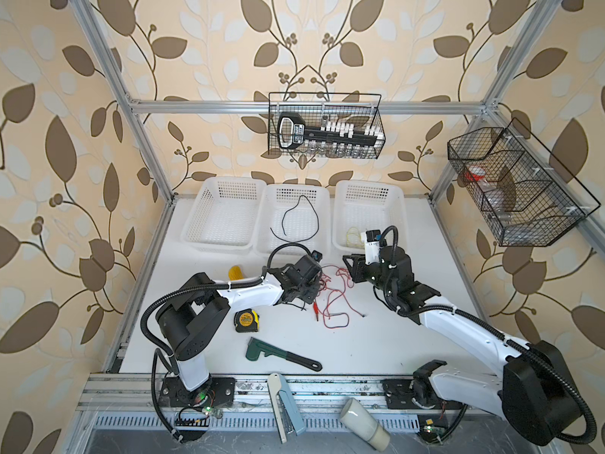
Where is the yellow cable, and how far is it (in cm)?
(346, 233), 108.0 cm
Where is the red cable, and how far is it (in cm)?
(342, 292), 93.8 cm
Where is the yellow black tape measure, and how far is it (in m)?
(245, 320), 0.854 m
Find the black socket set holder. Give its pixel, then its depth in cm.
(293, 134), 86.1 cm
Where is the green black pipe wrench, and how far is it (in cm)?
(255, 347), 81.9 cm
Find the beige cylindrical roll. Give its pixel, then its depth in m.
(354, 416), 0.675 m
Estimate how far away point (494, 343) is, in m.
0.461
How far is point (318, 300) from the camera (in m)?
0.914
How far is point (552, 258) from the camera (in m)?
0.720
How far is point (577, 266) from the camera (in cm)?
65.4
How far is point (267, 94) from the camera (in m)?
0.876
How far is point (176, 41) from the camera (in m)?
0.807
